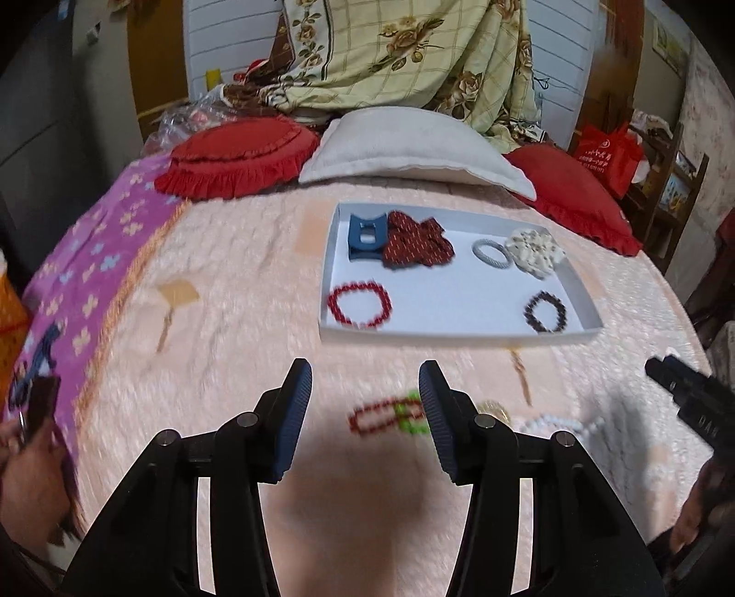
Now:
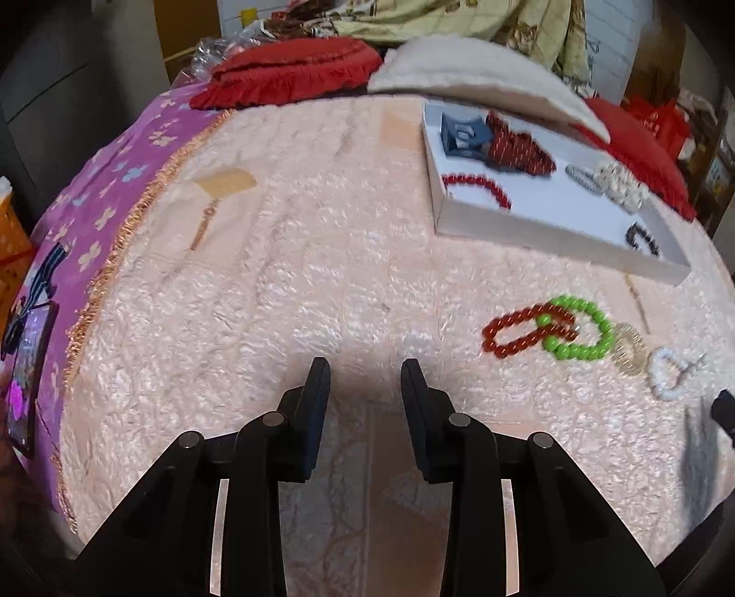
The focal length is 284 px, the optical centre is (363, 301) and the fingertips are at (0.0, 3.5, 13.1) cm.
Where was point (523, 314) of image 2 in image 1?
[383, 405]
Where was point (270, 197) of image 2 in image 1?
[209, 312]
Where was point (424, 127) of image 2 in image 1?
[331, 233]
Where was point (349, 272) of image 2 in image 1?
[255, 379]
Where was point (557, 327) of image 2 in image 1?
[413, 413]
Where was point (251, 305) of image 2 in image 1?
[196, 401]
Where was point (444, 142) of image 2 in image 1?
[349, 246]
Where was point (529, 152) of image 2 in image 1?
[425, 245]
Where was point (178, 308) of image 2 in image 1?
[153, 397]
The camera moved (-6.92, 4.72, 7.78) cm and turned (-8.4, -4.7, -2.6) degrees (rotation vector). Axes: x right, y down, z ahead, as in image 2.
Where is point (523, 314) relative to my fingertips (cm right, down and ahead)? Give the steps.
Match in image 1: (383, 405)
Lens distortion: too large to triangulate
Estimated depth: about 15.4 cm
Right of the camera: about 9.8 cm
Down from the camera: about 0.8 cm
Offset = (right, down, depth) - fingertips = (9.8, 0.8, 15.4) - (0.0, 3.5, 13.1) = (9.8, -2.7, 2.3) cm
Between the fingers? no
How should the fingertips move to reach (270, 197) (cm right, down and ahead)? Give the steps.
Match in image 1: (209, 312)
Lens distortion: too large to triangulate
Estimated depth: about 20.9 cm
Right of the camera: about -7.5 cm
Down from the camera: about -8.3 cm
Offset = (right, down, depth) - fingertips = (-7.5, -8.3, 20.9) - (0.0, 3.5, 13.1) = (-7.5, -11.8, 7.8) cm
Between the fingers? no
